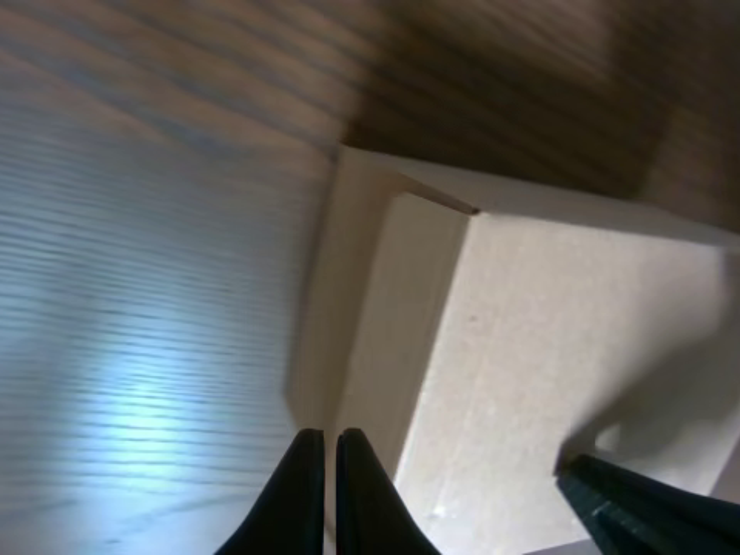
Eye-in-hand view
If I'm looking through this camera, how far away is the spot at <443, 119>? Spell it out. Two hundred thirty-six millimetres.
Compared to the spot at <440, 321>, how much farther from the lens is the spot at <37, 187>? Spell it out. Thirty millimetres.
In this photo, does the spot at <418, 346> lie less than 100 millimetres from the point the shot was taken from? No.
